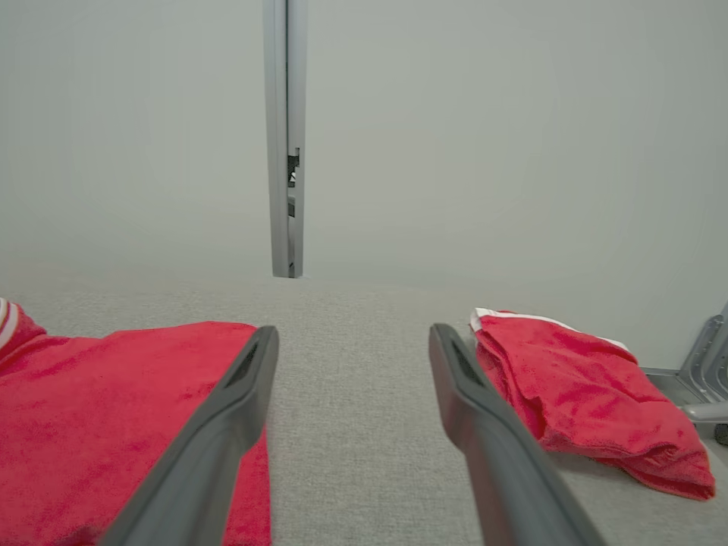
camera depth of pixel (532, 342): 0.32 m
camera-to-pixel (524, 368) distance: 0.27 m
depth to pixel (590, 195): 0.76 m
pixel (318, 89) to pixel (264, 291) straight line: 0.43 m
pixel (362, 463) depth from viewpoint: 0.23 m
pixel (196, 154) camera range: 0.71 m
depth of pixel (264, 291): 0.45 m
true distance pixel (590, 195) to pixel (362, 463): 0.75 m
